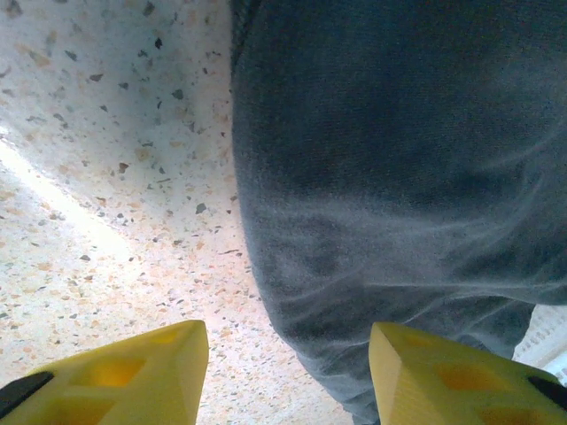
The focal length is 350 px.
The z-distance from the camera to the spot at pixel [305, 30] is 0.09 meters.
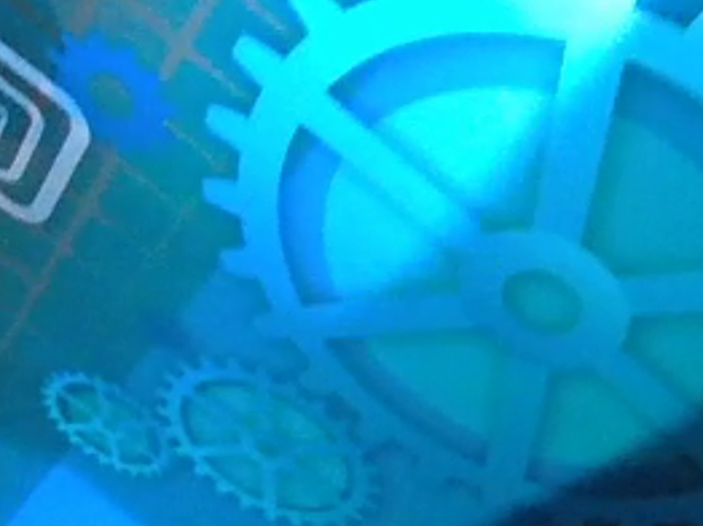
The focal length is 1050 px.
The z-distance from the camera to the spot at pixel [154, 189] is 0.46 meters.
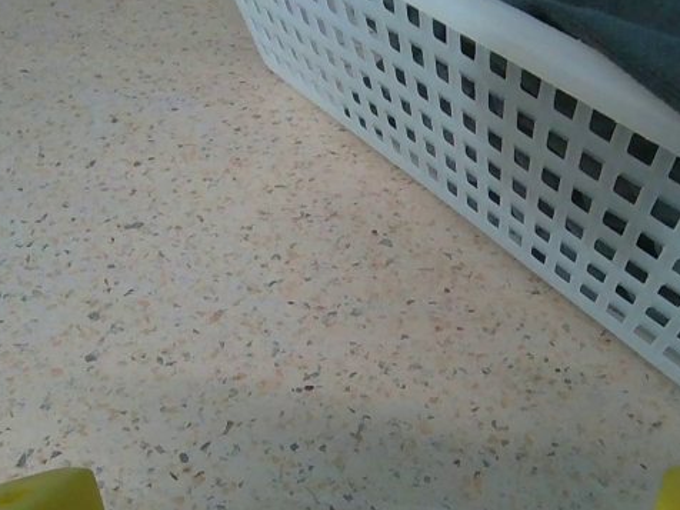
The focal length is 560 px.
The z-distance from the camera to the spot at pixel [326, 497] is 0.16 meters.
